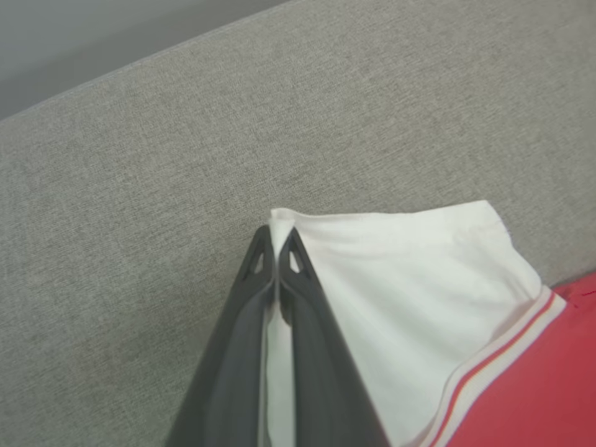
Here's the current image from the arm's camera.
- pixel (310, 67) depth estimate: 16.4 centimeters
- pixel (76, 362) depth estimate: 11.8 centimeters
- point-to-point distance pixel (310, 67)–pixel (135, 426): 19.0 centimeters
- depth at pixel (564, 158): 17.5 centimeters
- farther object (pixel (549, 149) | pixel (336, 249)): pixel (549, 149)
- distance camera to pixel (135, 426): 11.8 centimeters
